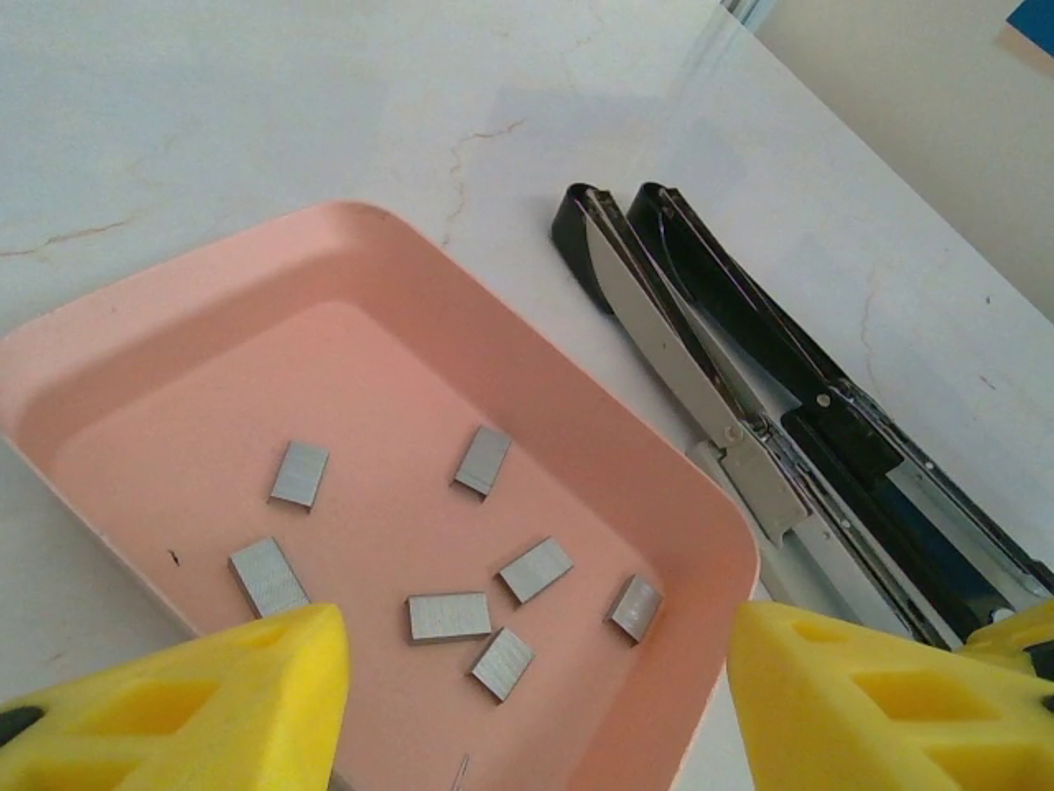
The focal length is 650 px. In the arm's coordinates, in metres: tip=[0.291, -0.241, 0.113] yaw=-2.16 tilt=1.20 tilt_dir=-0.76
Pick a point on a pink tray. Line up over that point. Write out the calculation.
Pink tray: at (149, 363)
Spot straight below the gripper: (383, 766)
Offset right in the picture: about -0.086 m
Offset up in the picture: about 0.093 m
Picture right, in the arm's axes = (cos(yaw), sin(yaw)) = (cos(-2.16), sin(-2.16)) = (-0.556, -0.831)
Picture up, in the arm's axes = (-sin(yaw), cos(yaw)) = (0.831, -0.556)
Move = offset right * picture right + offset up * picture up = -0.086 * (-0.556, -0.831) + 0.093 * (0.831, -0.556) = (0.125, 0.020) m
Target = tip + move = (0.291, -0.241) + (0.125, 0.020) = (0.416, -0.221) m
Length of the move = sqrt(0.125^2 + 0.020^2) = 0.127 m
Lined up before the move (within 0.02 m)? 0.127 >= 0.02, so no
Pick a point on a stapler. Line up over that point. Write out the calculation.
Stapler: at (740, 414)
Spot straight below the gripper: (383, 766)
Offset right in the picture: about 0.118 m
Offset up in the picture: about 0.128 m
Picture right, in the arm's axes = (cos(yaw), sin(yaw)) = (cos(-2.16), sin(-2.16)) = (-0.556, -0.831)
Picture up, in the arm's axes = (-sin(yaw), cos(yaw)) = (0.831, -0.556)
Move = offset right * picture right + offset up * picture up = 0.118 * (-0.556, -0.831) + 0.128 * (0.831, -0.556) = (0.041, -0.169) m
Target = tip + move = (0.291, -0.241) + (0.041, -0.169) = (0.332, -0.410) m
Length of the move = sqrt(0.041^2 + (-0.169)^2) = 0.174 m
Lined up before the move (within 0.02 m)? 0.174 >= 0.02, so no
